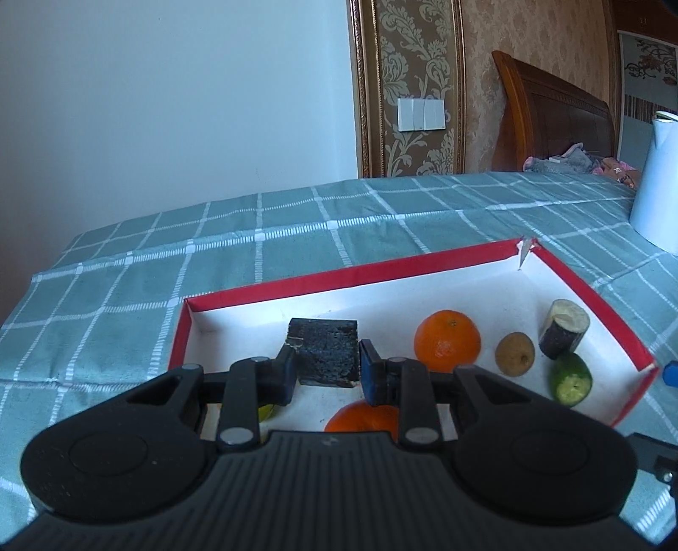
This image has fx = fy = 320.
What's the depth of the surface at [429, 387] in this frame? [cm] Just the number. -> 8.2
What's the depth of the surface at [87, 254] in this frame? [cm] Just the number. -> 39.0
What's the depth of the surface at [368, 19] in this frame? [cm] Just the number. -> 56.9
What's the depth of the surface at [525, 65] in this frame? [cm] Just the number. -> 88.3
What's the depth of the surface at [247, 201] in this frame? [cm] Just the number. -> 50.3
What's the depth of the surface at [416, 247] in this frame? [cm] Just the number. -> 34.1
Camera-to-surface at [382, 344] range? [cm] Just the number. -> 21.8
